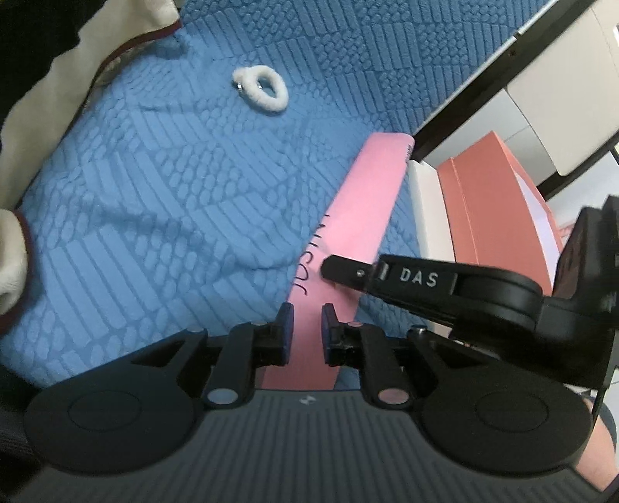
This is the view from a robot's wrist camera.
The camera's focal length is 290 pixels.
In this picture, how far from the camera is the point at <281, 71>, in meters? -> 0.316 meters.
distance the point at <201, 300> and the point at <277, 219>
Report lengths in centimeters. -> 9.0 centimeters.
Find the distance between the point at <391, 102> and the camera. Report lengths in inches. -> 13.7 inches.
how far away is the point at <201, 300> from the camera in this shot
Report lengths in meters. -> 0.177 meters.
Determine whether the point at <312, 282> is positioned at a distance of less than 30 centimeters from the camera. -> Yes.
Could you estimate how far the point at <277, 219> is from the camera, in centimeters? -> 23.2 centimeters.
